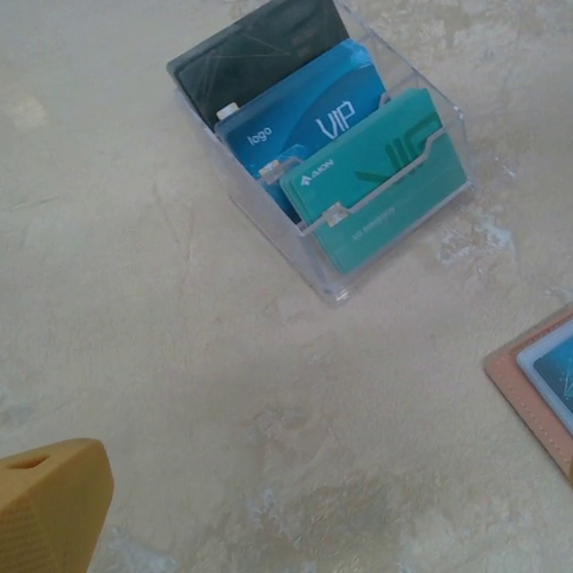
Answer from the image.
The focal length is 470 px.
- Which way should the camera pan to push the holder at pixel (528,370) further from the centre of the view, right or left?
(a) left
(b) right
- a
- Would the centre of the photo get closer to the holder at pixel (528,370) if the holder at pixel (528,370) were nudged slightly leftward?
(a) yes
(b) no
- a
